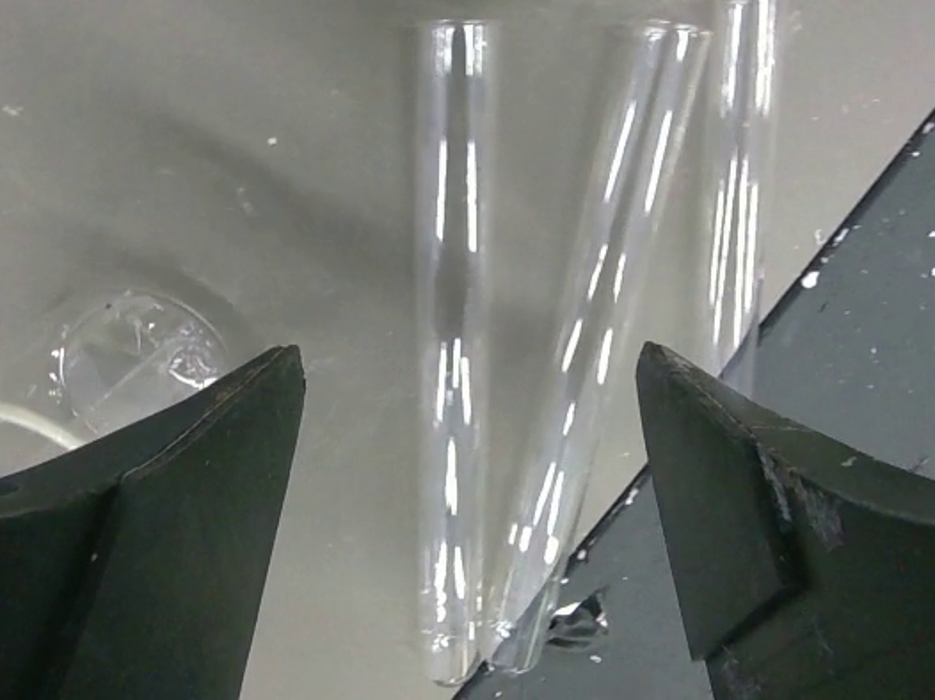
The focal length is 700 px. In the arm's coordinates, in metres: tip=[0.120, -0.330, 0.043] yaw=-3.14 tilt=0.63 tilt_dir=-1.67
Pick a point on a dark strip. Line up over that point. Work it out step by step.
Dark strip: pixel (898, 363)
Spot straight below the gripper: (459, 320)
Offset right in the picture: about 0.119 m
Offset up in the picture: about -0.015 m
Picture right, in the arm's axes = (cos(yaw), sin(yaw)) = (cos(-3.14), sin(-3.14)) = (-1.000, -0.002)
Picture up, in the arm's axes = (-sin(yaw), cos(yaw)) = (0.002, -1.000)
Move = offset right * picture right + offset up * picture up = 0.119 * (-1.000, -0.002) + (-0.015) * (0.002, -1.000) = (-0.119, 0.015) m
Goal = tip + move = (0.120, -0.330) + (-0.119, 0.015) = (0.001, -0.315) m
Length of the move = sqrt((-0.119)^2 + 0.015^2) = 0.120 m
Lined up before the move (within 0.02 m)? 0.120 >= 0.02, so no
